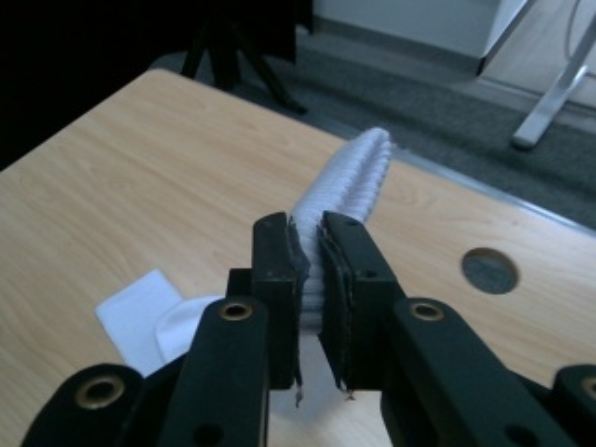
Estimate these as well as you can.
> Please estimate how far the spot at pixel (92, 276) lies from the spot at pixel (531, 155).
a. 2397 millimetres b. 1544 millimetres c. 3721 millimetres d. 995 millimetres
b
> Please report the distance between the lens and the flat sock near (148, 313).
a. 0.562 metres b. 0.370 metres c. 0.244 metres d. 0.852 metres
b
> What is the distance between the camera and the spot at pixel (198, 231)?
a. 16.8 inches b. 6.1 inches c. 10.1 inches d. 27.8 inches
a
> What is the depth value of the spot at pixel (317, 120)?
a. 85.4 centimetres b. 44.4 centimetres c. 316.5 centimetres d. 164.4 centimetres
d
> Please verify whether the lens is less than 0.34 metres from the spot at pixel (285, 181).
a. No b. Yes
a
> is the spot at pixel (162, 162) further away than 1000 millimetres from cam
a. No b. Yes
a
